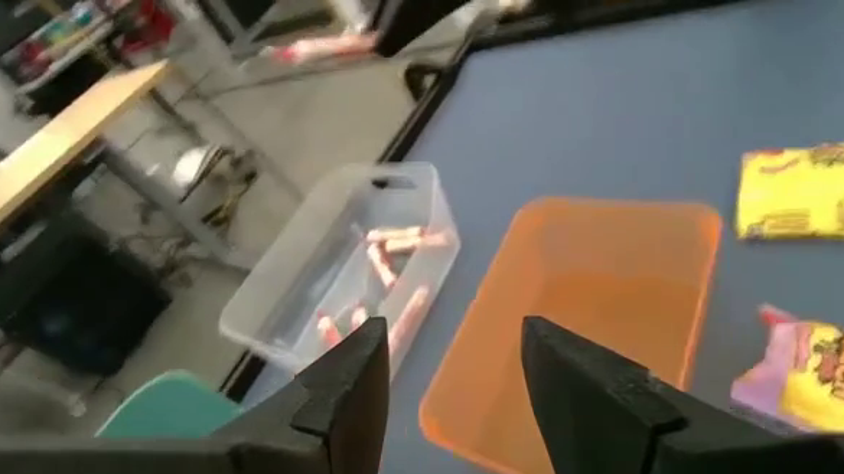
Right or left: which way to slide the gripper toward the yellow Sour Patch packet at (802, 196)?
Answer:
The answer is right.
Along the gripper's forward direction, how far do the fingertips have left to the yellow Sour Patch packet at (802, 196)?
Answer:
The yellow Sour Patch packet at (802, 196): 0.208 metres.
